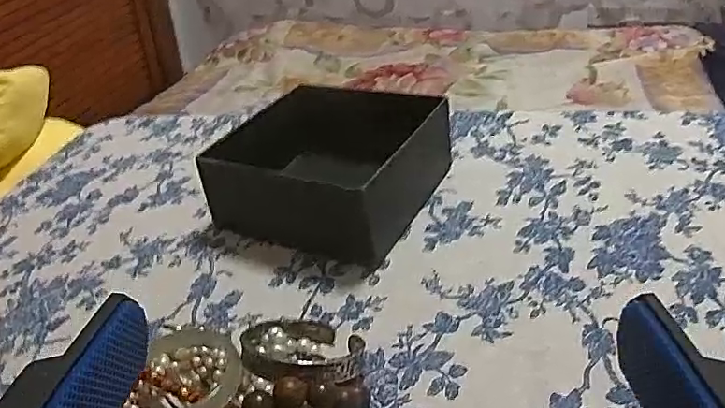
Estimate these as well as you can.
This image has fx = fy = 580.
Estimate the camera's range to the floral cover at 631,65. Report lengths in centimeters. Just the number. 124.0
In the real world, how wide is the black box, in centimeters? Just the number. 16.0
